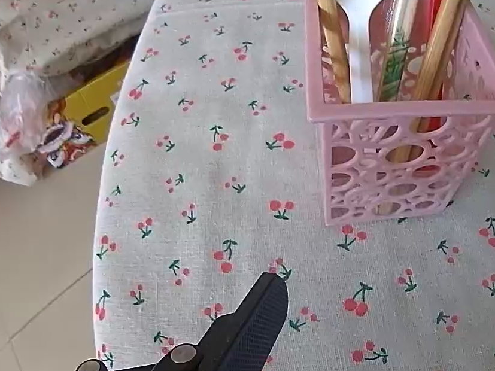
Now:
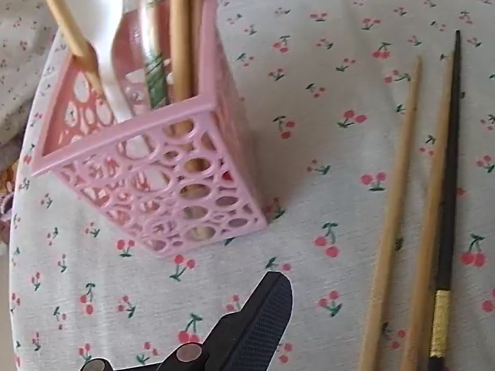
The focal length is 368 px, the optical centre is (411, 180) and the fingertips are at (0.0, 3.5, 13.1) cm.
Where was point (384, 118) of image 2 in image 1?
out of view
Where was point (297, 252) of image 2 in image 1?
[464, 238]
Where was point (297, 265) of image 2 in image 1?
[464, 249]
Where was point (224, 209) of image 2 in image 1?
[429, 190]
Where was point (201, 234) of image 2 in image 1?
[385, 210]
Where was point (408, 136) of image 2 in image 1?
out of view
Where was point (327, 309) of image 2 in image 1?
[488, 289]
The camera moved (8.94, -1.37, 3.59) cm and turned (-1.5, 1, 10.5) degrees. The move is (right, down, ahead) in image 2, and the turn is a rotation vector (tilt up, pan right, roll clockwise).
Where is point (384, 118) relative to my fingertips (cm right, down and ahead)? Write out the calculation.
Match in image 1: out of view, so can't triangulate
Depth ≈ 22.2 cm
Right of the camera = (x − centre x) × depth / focal length = (384 − 411) × 22.2 / 368 = -1.6 cm
Down from the camera = (y − centre y) × depth / focal length = (118 − 180) × 22.2 / 368 = -3.7 cm
Offset = (right, down, depth) − fingertips = (-1.6, -3.7, 22.2) − (0.0, 3.5, 13.1) = (-1.6, -7.2, 9.1) cm
If I closed now, would that point be between the fingertips? no
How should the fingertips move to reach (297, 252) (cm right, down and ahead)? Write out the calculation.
Match in image 1: (464, 238)
Lens distortion: small
With the camera's turn undone = (464, 238) rotated by (1.5, -1, -10.5) degrees = (466, 218)
Shift in x = 466 − 297 = 169 px
Pixels from centre = 466 − 411 = 55 px
Depth = (focal length × move right − pixels from centre × move ahead) / shift = (368 × 8.94 − 55 × 3.59) / 169 = (3289.92 − 197.45) / 169 = 3092.47 / 169 = 18.3 cm
Right of the camera ≈ -5.9 cm
Down from the camera ≈ 3.8 cm
Offset = (right, down, depth) − fingertips = (-5.9, 3.8, 18.3) − (0.0, 3.5, 13.1) = (-5.9, 0.3, 5.2) cm
If I closed now, would that point be between the fingertips? no
